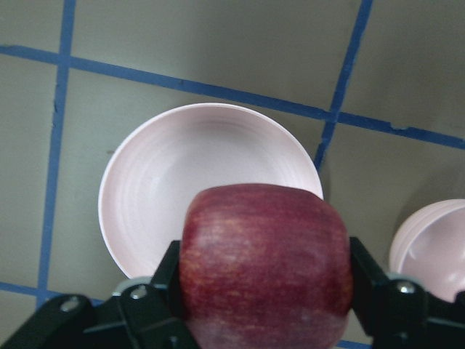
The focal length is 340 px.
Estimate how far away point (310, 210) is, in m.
0.134
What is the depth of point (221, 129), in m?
0.299
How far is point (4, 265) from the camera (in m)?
0.343
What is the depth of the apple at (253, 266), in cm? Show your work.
Physical size ≈ 6.4 cm
Edges: (179, 266), (349, 266)
Apparent size = 349 - 179 = 170 px
Distance from the camera = focal length * physical size / apparent size = 340 * 6.4 / 170 = 12.8 cm
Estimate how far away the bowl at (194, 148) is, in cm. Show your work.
Physical size ≈ 18.2 cm
Edges: (99, 219), (291, 133)
Apparent size = sqrt((291 - 99)^2 + (219 - 133)^2) = 210 px
Distance from the camera = focal length * physical size / apparent size = 340 * 18.2 / 210 = 29.5 cm
